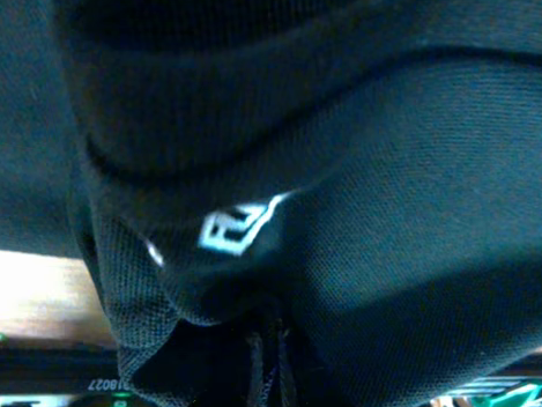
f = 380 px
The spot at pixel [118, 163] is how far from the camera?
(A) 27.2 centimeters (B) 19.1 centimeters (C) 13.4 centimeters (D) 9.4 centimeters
D
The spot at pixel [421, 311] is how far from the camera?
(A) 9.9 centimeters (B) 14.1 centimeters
B
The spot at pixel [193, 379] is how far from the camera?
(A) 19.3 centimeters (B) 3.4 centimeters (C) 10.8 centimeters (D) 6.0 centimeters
C
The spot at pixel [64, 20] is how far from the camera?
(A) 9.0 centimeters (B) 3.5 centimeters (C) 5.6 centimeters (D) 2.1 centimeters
A
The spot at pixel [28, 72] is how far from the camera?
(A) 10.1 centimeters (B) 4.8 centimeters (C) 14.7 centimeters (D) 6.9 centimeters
A
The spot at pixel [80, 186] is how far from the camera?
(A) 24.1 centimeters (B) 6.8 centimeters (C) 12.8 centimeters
C
